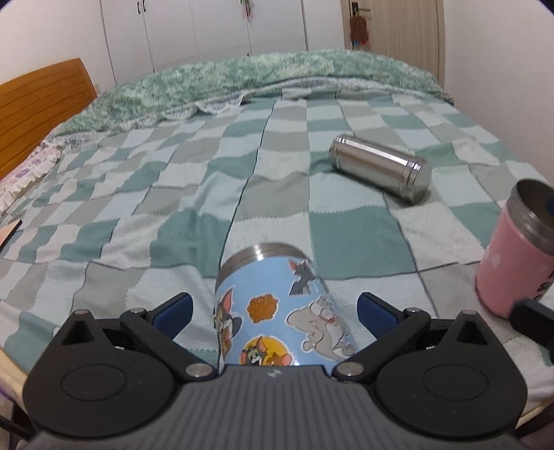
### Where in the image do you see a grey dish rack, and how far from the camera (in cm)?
not in this picture

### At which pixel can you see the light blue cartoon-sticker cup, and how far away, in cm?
(x=277, y=311), 12 cm

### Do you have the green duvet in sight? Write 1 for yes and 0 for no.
1

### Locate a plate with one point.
not in the image

